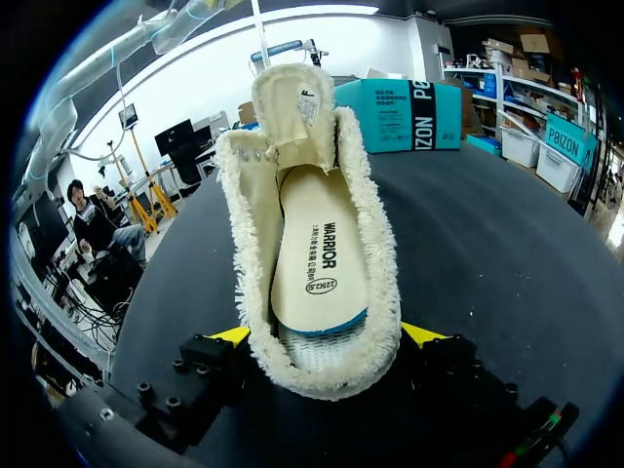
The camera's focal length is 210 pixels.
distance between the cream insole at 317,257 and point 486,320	12 centimeters
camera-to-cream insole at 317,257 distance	11 centimeters
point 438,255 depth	14 centimeters
